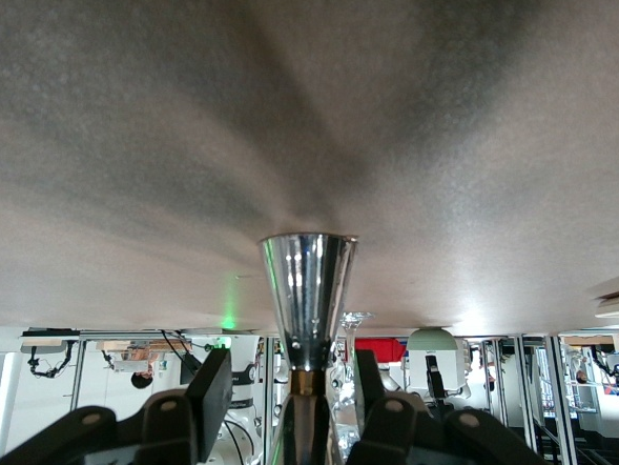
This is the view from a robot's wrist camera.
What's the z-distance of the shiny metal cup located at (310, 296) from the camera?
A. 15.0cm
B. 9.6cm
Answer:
A. 15.0cm
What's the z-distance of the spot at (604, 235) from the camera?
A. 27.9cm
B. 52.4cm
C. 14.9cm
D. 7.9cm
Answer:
C. 14.9cm
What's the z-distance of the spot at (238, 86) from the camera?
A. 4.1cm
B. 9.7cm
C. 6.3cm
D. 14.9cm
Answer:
C. 6.3cm
